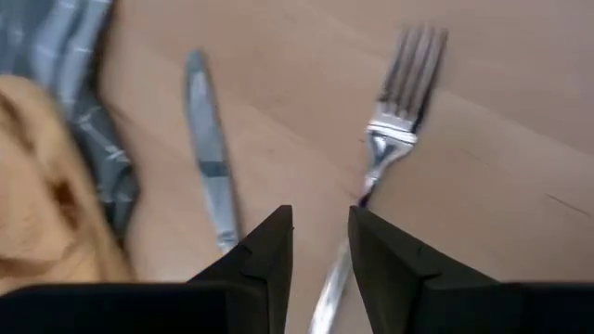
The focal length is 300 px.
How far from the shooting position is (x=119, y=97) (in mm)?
202

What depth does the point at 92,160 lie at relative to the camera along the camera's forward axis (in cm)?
19.4

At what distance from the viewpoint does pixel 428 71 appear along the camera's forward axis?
12.2cm

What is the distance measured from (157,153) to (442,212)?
0.16 meters

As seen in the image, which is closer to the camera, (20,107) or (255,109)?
(255,109)

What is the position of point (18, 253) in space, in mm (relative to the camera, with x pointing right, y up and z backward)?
(-177, -56, -190)

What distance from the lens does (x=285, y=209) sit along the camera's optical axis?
100 mm

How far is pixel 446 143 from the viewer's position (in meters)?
0.12

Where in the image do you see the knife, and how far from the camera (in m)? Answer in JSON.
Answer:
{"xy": [209, 167], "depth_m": 0.171}

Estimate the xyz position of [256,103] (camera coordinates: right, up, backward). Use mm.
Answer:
(-21, 33, -157)

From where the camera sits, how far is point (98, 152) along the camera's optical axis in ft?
0.63

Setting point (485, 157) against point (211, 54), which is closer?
point (485, 157)

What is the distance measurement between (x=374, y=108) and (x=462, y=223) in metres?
0.06

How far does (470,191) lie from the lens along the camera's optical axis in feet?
0.39

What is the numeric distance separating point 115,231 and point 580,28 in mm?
253

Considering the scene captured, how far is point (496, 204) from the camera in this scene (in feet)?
0.38

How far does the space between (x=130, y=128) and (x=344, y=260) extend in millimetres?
160

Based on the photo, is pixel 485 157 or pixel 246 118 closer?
pixel 485 157
